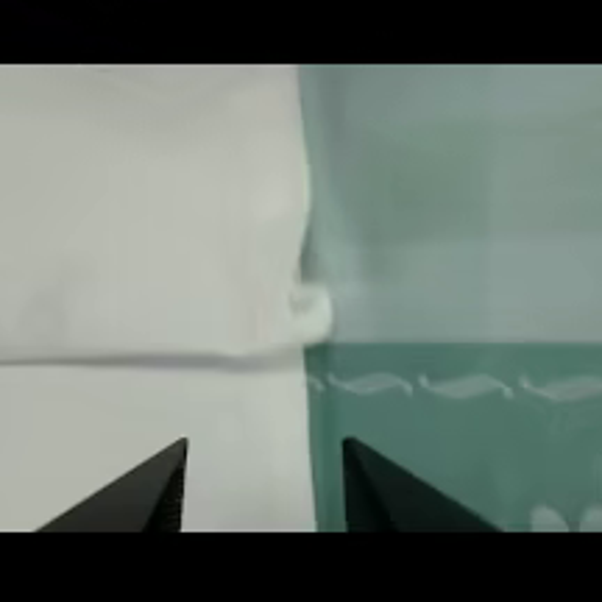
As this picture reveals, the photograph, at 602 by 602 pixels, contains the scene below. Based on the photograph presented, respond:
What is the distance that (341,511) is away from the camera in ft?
0.985

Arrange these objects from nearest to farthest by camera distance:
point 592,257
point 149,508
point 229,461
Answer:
point 149,508, point 592,257, point 229,461

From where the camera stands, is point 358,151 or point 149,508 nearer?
point 149,508

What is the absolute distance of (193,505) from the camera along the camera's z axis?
327 millimetres

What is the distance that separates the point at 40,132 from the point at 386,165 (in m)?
0.140

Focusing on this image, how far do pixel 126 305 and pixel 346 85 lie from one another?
138 millimetres

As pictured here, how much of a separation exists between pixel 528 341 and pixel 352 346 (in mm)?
66

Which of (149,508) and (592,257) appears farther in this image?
(592,257)

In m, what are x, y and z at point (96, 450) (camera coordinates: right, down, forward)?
(-0.109, 0.079, 0.331)

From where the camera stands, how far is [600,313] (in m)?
0.227

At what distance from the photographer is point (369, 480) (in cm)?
16.4

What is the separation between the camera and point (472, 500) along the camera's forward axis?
27.7 cm

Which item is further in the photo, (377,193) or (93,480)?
(93,480)

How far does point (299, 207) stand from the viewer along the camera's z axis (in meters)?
0.240

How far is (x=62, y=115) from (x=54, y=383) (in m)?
0.138

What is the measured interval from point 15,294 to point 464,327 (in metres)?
0.207

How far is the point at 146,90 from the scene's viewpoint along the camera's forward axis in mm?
236

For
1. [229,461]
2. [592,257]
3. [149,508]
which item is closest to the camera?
[149,508]

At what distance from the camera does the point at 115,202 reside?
0.262 m

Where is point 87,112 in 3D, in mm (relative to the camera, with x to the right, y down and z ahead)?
(-82, -73, 246)

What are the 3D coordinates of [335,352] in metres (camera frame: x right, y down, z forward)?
(0.014, 0.021, 0.264)

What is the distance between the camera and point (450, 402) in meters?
0.259

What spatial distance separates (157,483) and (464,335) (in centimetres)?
13.7
